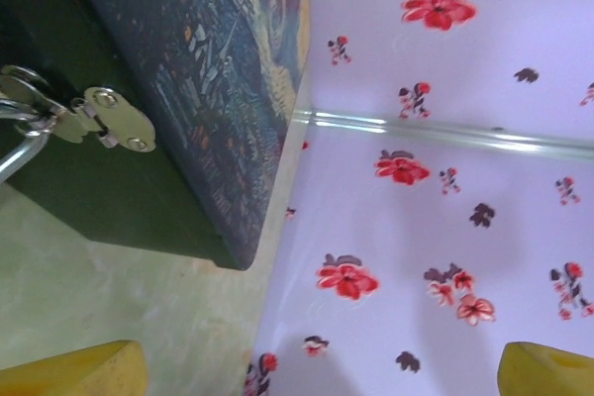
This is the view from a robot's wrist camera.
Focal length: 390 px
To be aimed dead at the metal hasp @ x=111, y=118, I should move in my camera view up.
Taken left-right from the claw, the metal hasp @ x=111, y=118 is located 49 millimeters to the left.
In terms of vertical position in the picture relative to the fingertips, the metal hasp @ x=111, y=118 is further up.
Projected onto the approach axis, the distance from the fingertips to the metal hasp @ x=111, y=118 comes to 20 millimeters.
